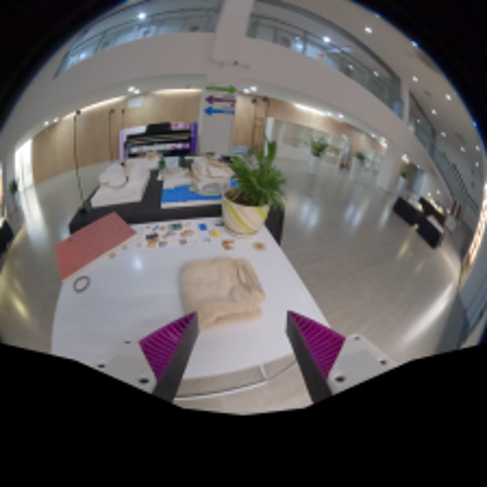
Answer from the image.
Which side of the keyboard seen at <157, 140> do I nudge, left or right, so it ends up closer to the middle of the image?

Left.

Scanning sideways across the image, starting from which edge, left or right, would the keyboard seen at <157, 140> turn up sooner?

Left.

